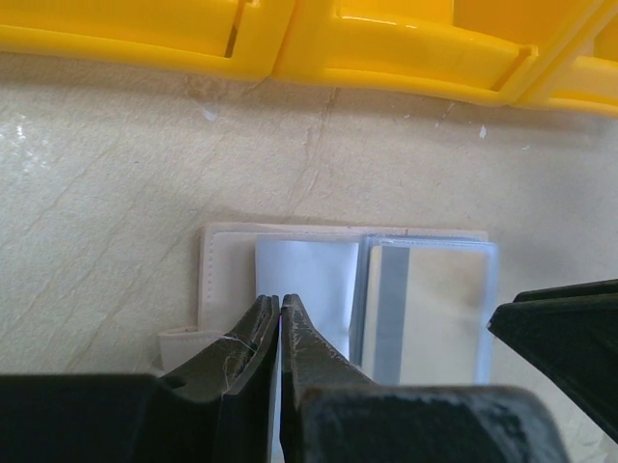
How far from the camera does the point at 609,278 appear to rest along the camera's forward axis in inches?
11.69

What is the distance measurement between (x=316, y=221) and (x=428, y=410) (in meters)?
0.155

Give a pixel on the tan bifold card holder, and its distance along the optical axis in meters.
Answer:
[350,285], 0.195 meters

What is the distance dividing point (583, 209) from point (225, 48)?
25.9cm

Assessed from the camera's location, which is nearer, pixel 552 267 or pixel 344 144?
pixel 344 144

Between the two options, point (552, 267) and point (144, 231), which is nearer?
point (144, 231)

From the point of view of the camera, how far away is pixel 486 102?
0.187m

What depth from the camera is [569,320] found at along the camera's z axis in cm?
14.6

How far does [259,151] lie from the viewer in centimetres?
17.1

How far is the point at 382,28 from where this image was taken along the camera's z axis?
0.457 feet

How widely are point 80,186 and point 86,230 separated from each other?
15 mm

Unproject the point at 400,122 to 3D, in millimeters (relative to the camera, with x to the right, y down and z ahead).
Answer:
(44, -53, 202)

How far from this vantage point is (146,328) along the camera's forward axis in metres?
0.155

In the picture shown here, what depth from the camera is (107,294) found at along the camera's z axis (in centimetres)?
14.8

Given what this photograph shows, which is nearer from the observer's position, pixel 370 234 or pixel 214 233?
pixel 214 233

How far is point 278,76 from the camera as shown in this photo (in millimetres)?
142

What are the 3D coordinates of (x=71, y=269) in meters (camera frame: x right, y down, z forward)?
(-0.083, 0.013, 0.142)

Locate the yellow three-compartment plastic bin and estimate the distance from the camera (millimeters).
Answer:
(388, 58), 151 millimeters

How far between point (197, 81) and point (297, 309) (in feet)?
0.314
